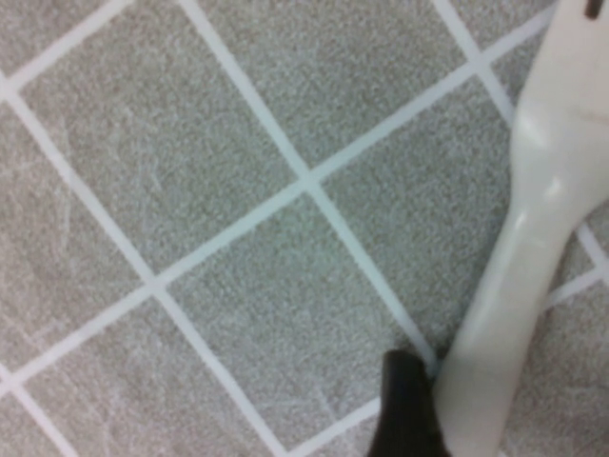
depth at pixel x=202, y=237: 118mm
viewer distance to the handle at x=519, y=276: 112mm
pixel x=499, y=58 depth: 109mm
